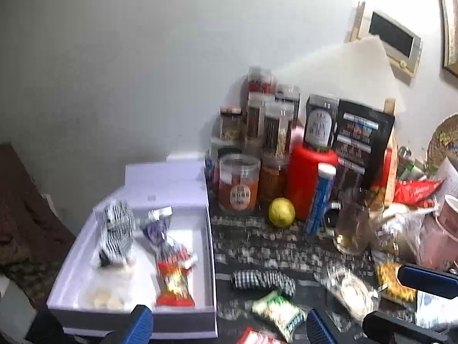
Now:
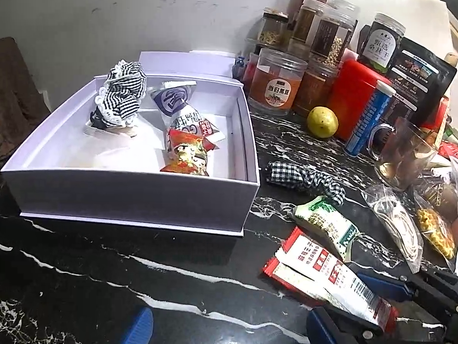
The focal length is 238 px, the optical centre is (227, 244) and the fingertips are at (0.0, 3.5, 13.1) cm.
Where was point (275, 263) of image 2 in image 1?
out of view
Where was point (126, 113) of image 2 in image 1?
[124, 251]
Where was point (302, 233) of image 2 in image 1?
[253, 329]
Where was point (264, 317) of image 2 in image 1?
out of view
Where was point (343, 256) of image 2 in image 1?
[287, 338]
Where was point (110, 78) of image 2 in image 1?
[107, 224]
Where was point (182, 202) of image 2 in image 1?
[174, 323]
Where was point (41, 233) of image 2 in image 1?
out of view
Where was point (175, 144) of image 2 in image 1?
[163, 275]
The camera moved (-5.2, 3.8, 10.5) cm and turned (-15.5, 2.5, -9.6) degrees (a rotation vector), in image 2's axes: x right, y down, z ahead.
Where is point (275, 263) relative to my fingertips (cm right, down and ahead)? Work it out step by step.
Match in image 1: out of view, so can't triangulate
Depth by eye ≈ 19.1 cm
Right of the camera = (x - centre x) * depth / focal length = (275 - 227) * 19.1 / 238 = 3.9 cm
Down from the camera = (y - centre y) * depth / focal length = (263 - 244) * 19.1 / 238 = 1.5 cm
Offset = (right, down, depth) - fingertips = (3.9, 1.5, 19.1) - (0.0, 3.5, 13.1) = (3.9, -2.0, 6.0) cm
Between the fingers? no
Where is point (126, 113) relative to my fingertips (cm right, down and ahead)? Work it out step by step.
Match in image 1: (124, 251)
Lens distortion: too large to triangulate
Depth by eye ≈ 21.7 cm
Right of the camera ≈ -11.1 cm
Down from the camera ≈ -14.4 cm
Offset = (right, down, depth) - fingertips = (-11.1, -14.4, 21.7) - (0.0, 3.5, 13.1) = (-11.1, -17.9, 8.6) cm
Between the fingers? no
